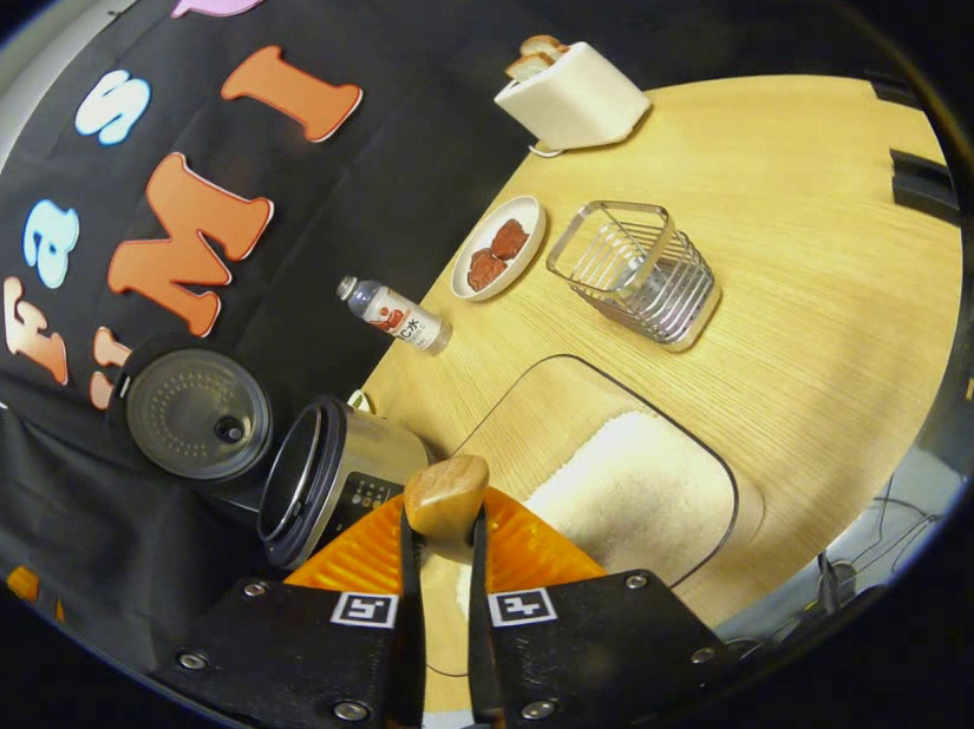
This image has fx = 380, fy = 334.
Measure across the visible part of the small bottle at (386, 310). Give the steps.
Real size ≈ 19.2 cm
Edges: (340, 283), (445, 345)
Size in pixels = √((445 − 340)² + (345 − 283)²) = 122 px
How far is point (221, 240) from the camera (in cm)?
67.2
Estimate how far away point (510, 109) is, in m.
0.510
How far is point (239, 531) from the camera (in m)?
0.860
